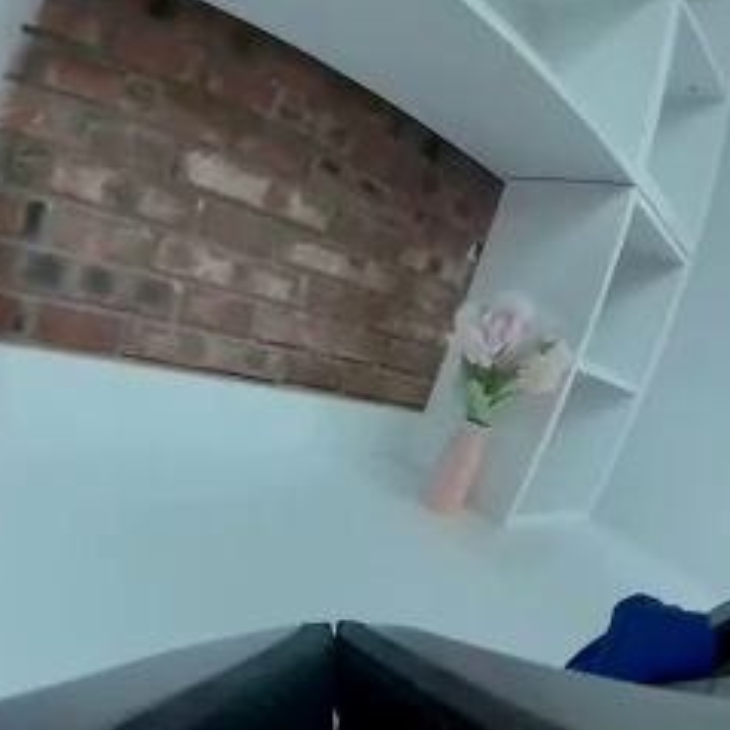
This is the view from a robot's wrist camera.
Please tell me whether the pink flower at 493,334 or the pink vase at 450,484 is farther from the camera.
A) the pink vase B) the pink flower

A

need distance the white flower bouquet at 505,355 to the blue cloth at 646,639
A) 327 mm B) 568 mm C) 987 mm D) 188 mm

A

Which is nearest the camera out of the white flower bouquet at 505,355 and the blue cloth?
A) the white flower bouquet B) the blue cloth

B

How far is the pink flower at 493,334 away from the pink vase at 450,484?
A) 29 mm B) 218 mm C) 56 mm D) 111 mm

B

